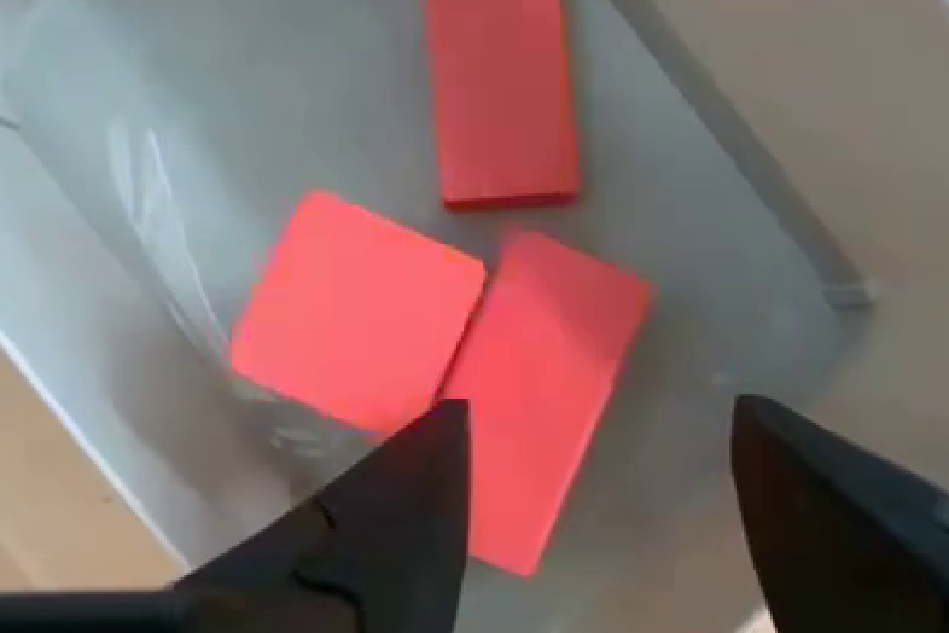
**Question:** Is the white tray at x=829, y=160 to the gripper's left or to its right?
A. right
B. left
**Answer:** A.

**Question:** How much farther forward along the tool axis is the white tray than the fingertips?
A. 3 inches
B. 2 inches
**Answer:** B.

**Question:** fingertips to the red bar block at x=566, y=305 under 2.3 inches?
A. Yes
B. No
**Answer:** A.

